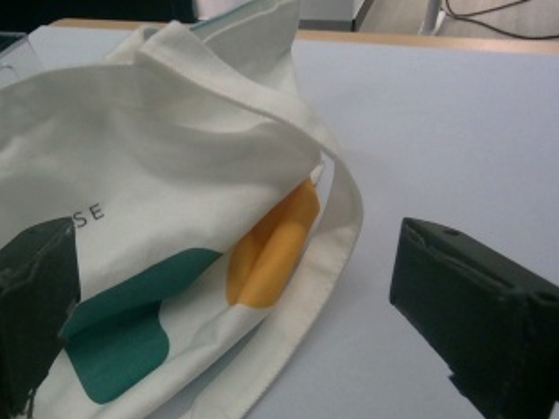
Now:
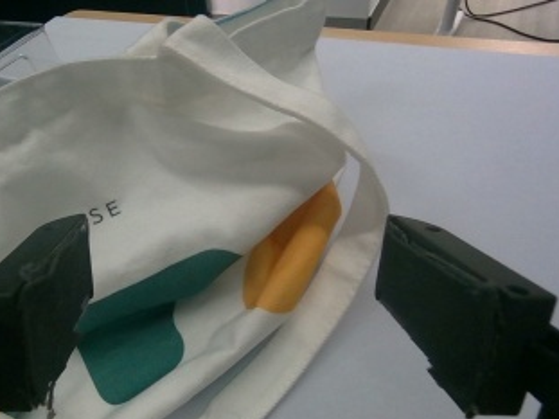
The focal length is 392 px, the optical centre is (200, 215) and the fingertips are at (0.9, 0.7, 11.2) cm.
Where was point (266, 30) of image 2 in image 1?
[241, 34]
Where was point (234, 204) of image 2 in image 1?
[214, 203]
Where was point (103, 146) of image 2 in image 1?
[84, 150]
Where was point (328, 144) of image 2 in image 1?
[302, 143]
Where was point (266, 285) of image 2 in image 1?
[248, 281]
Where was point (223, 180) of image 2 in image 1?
[203, 181]
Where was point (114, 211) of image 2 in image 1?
[97, 214]
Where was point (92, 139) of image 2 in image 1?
[74, 144]
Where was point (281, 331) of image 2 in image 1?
[263, 326]
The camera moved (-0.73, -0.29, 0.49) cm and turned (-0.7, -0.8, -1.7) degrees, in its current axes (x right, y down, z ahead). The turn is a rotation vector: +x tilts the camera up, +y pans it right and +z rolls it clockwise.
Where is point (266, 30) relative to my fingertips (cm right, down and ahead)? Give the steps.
Match in image 1: (241, 34)
Lens distortion: small
Without the rotation = (241, 34) rotated by (0.7, 0.8, 1.7) degrees = (252, 29)
Shift in x = 252 - 266 = -14 px
Pixels from centre = 252 - 200 = 52 px
Depth = (focal length * move right - pixels from centre * move ahead) / shift = (392 * (-0.73) - 52 * 0.49) / (-14) = (-286.16 - 25.48) / (-14) = -311.64 / (-14) = 22.3 cm
Right of the camera = (x - centre x) * depth / focal length = (266 - 200) * 22.3 / 392 = 3.8 cm
Down from the camera = (y - centre y) * depth / focal length = (30 - 215) * 22.3 / 392 = -10.5 cm
Offset = (right, down, depth) - fingertips = (3.8, -10.5, 22.3) - (0.9, 0.7, 11.2) = (2.9, -11.2, 11.1) cm
Would closing now pinch that exact spot? no
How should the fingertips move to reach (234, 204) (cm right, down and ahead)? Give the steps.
Match in image 1: (214, 203)
Lens distortion: small
Without the rotation = (214, 203) rotated by (0.7, 0.8, 1.7) degrees = (220, 199)
Shift in x = 220 - 234 = -14 px
Pixels from centre = 220 - 200 = 20 px
Depth = (focal length * move right - pixels from centre * move ahead) / shift = (392 * (-0.73) - 20 * 0.49) / (-14) = (-286.16 - 9.8) / (-14) = -295.96 / (-14) = 21.1 cm
Right of the camera = (x - centre x) * depth / focal length = (234 - 200) * 21.1 / 392 = 1.8 cm
Down from the camera = (y - centre y) * depth / focal length = (204 - 215) * 21.1 / 392 = -0.6 cm
Offset = (right, down, depth) - fingertips = (1.8, -0.6, 21.1) - (0.9, 0.7, 11.2) = (0.9, -1.3, 9.9) cm
Would closing now pinch that exact spot? no
